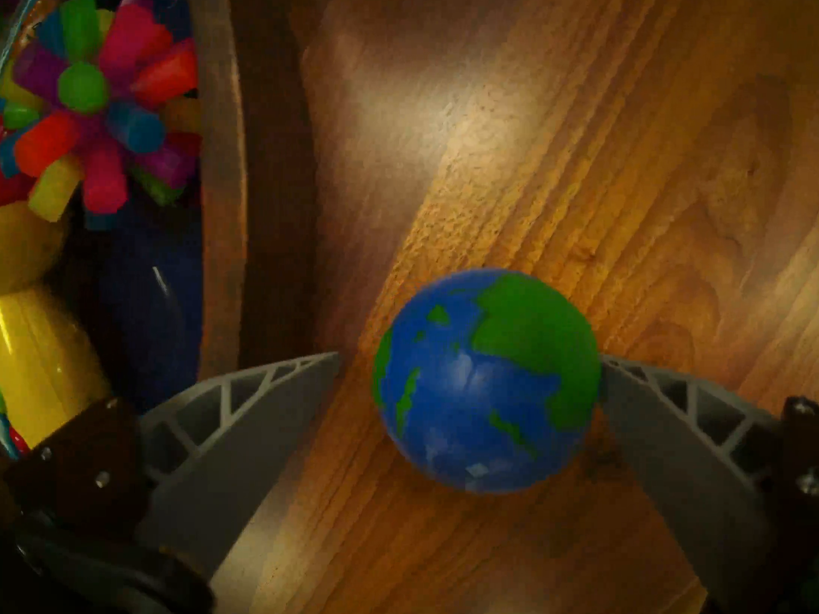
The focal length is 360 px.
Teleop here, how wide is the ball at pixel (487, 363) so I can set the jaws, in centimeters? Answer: Somewhere near 5.4 centimeters.
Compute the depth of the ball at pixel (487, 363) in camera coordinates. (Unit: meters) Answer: Somewhere near 0.077 meters.
